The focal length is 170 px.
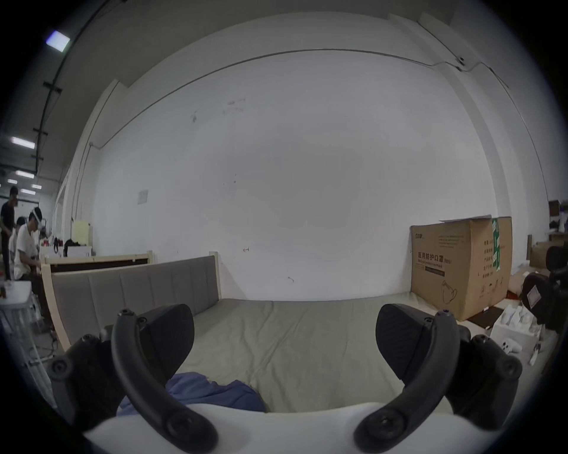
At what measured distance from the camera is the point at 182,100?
5.027 ft

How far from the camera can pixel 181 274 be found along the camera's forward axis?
84.3cm

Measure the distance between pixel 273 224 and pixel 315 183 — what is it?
1.398ft

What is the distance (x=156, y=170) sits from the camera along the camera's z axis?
151.1cm

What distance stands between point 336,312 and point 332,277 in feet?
0.94

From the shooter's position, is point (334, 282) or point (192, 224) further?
point (192, 224)

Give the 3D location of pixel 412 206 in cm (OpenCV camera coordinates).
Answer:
(97.0, -16.0, 103.3)

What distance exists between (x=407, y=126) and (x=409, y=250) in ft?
3.53

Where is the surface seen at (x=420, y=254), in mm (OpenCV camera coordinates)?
(942, 186, 903)

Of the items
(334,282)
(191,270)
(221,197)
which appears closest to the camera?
(191,270)

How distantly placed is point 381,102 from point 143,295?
7.189 feet

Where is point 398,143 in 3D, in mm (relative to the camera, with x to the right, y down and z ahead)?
(934, -691, 1059)

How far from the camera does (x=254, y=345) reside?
1.959 ft

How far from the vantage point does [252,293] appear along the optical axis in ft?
4.01

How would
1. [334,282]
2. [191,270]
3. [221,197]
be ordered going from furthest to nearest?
[221,197], [334,282], [191,270]

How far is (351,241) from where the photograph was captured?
111.7 centimetres

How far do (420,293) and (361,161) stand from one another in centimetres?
105.7

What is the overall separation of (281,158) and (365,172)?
0.65 m

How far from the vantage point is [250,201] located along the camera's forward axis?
1266 mm

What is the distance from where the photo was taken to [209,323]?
0.78m

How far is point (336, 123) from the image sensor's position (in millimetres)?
1169

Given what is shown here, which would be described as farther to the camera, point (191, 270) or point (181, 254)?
point (181, 254)

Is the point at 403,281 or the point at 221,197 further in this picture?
the point at 221,197
